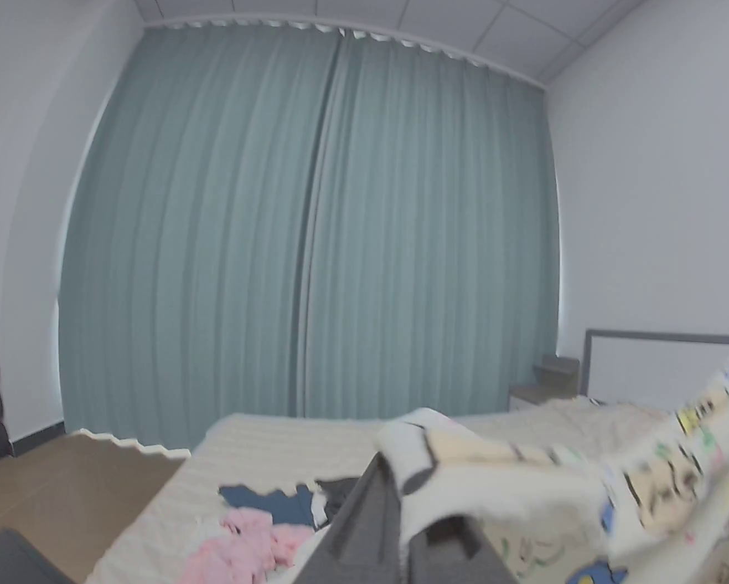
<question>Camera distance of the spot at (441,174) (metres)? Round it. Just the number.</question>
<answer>1.7</answer>
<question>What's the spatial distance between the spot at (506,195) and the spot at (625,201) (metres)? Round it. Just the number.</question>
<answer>0.8</answer>
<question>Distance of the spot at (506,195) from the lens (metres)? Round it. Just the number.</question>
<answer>1.8</answer>
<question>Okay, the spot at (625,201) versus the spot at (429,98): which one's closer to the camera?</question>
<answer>spot at (625,201)</answer>
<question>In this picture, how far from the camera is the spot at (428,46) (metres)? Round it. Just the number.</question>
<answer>1.7</answer>
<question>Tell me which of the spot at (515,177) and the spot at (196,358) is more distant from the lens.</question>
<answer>spot at (515,177)</answer>
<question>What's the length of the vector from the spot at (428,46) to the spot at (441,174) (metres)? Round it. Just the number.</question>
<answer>1.1</answer>
